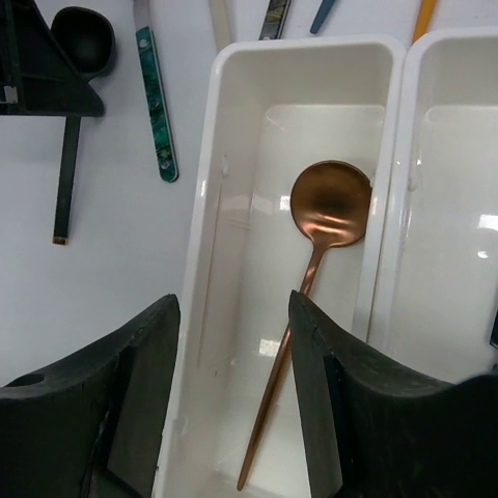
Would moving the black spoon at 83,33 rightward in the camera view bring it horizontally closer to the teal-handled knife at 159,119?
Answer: yes
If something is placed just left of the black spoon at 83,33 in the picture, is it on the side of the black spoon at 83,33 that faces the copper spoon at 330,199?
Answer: no
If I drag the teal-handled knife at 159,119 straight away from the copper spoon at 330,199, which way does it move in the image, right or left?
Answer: left
